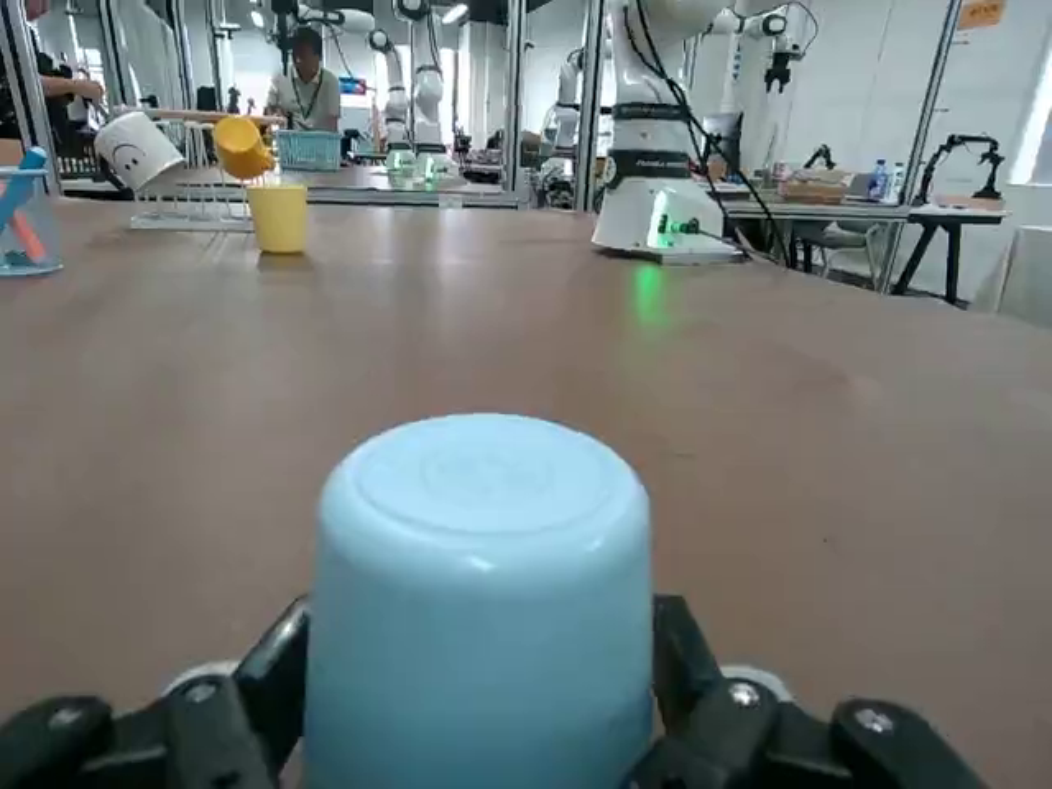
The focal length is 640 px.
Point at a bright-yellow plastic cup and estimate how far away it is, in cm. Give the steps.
Pixel: (280, 206)
Opposite edges: (252, 218), (306, 218)
Size in the image = 306 - 252 = 54 px
Real size ~ 6.6 cm
Depth = focal length * real size / size in the image = 640 * 6.6 / 54 = 78.2 cm
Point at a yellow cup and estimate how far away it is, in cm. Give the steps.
Pixel: (242, 152)
Opposite edges: (220, 158), (260, 137)
Size in the image = sqrt((260 - 220)**2 + (158 - 137)**2) = 45 px
Real size ~ 7.2 cm
Depth = focal length * real size / size in the image = 640 * 7.2 / 45 = 102.4 cm
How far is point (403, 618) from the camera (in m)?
0.10
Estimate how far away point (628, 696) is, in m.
0.11
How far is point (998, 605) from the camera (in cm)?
21.9
